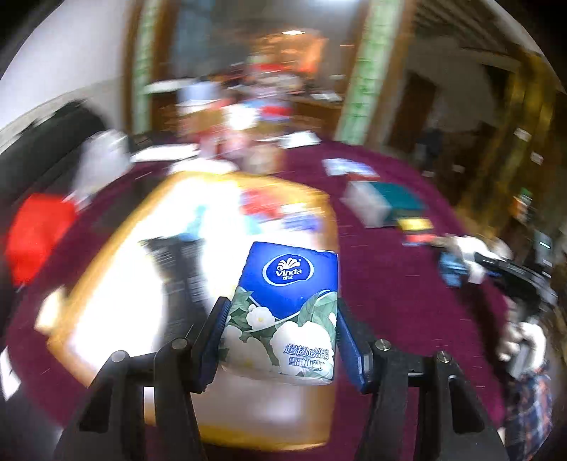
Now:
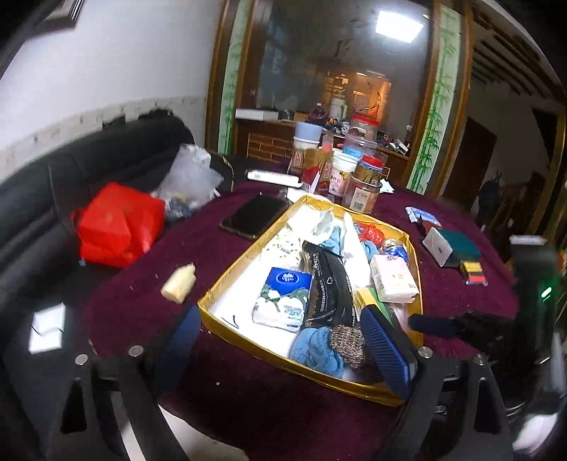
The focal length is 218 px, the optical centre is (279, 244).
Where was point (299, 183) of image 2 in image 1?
[197, 150]
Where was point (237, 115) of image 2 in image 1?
[150, 90]
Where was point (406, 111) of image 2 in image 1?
[335, 61]
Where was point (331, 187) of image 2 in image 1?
[232, 149]
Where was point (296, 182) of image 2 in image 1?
[191, 150]
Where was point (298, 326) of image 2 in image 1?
hidden
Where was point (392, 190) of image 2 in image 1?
[318, 142]
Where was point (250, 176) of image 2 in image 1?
[139, 156]
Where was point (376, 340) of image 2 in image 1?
on the gripper
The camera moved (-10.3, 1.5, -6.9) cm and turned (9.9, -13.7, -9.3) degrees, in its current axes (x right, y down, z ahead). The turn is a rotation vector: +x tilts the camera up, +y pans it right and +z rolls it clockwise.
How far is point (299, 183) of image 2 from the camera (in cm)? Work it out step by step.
In image 1: (197, 150)
Lens distortion: too large to triangulate
Depth by eye ≈ 55.0 cm
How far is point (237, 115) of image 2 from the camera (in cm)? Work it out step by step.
In image 1: (150, 90)
Lens distortion: too large to triangulate
Depth by eye ≈ 128.6 cm
